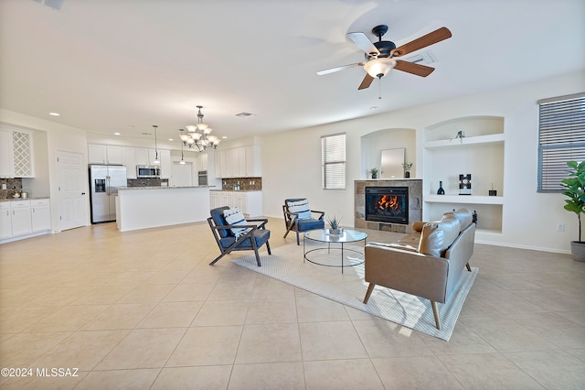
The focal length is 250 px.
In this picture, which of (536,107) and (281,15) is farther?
(536,107)

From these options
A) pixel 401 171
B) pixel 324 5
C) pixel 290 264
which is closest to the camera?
pixel 324 5

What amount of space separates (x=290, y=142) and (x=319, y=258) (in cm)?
468

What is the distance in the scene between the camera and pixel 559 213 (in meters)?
3.94

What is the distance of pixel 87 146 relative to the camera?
24.1ft

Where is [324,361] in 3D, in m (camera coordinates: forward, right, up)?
(1.70, 0.22, -1.14)

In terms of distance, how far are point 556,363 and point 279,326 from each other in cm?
192

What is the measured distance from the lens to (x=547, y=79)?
3879 millimetres

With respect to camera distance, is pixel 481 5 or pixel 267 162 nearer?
pixel 481 5

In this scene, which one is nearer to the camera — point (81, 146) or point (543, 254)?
point (543, 254)

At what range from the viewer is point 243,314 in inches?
90.5

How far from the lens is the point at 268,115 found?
18.9ft

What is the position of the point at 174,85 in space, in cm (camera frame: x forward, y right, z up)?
(383, -183, 169)

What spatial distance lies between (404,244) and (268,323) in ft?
6.13

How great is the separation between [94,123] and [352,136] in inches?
256

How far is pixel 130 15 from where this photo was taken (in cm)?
225

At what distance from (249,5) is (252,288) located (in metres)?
2.80

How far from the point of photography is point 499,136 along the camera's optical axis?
14.3ft

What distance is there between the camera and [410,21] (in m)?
2.42

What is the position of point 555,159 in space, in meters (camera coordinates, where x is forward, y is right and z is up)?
(3.93, 4.16, 0.56)

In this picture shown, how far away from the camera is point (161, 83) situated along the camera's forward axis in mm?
3766

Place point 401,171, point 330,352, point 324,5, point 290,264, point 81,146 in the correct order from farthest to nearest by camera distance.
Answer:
1. point 81,146
2. point 401,171
3. point 290,264
4. point 324,5
5. point 330,352

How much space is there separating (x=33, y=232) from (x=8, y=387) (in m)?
5.77
